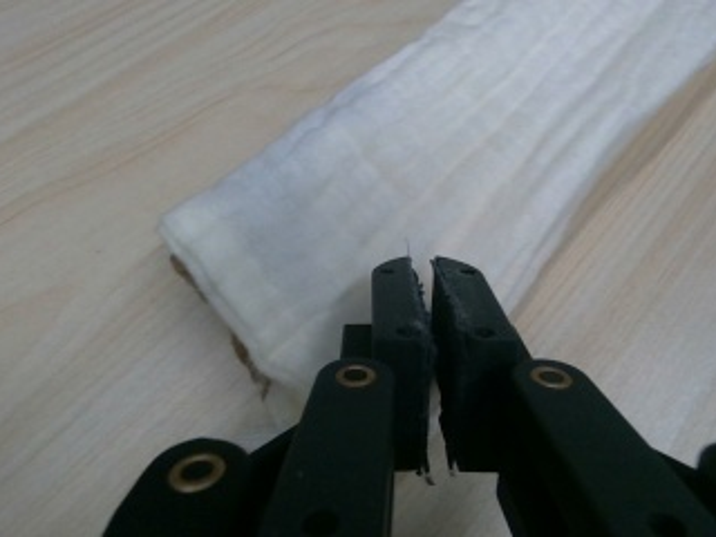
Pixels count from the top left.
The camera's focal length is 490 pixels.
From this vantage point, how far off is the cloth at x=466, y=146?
13.1 centimeters
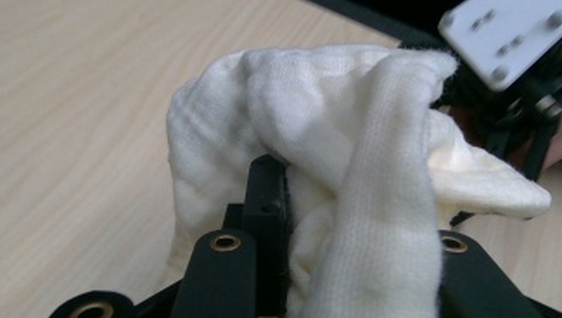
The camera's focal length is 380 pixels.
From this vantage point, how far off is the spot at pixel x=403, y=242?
6.6 centimeters
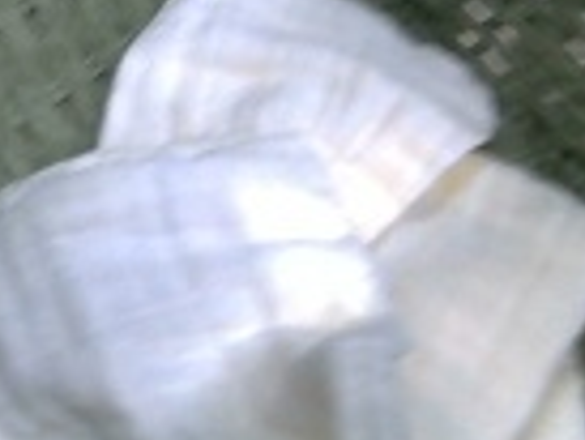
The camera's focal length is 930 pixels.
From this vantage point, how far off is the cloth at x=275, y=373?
15.6 centimeters
